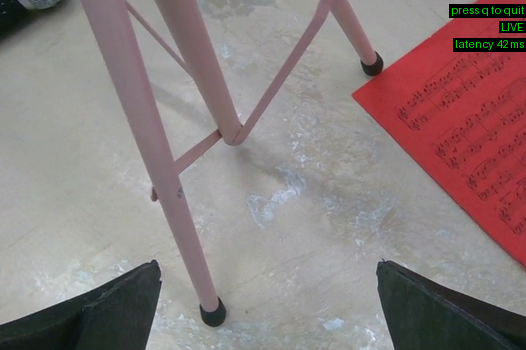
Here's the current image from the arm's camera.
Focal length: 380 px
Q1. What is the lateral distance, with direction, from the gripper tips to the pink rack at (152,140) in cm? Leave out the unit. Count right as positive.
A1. -4.9

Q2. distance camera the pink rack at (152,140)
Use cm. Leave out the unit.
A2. 16.2

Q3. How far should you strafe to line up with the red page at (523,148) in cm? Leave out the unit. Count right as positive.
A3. 22.7

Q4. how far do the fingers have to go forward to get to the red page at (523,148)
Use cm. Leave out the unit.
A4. 17.7

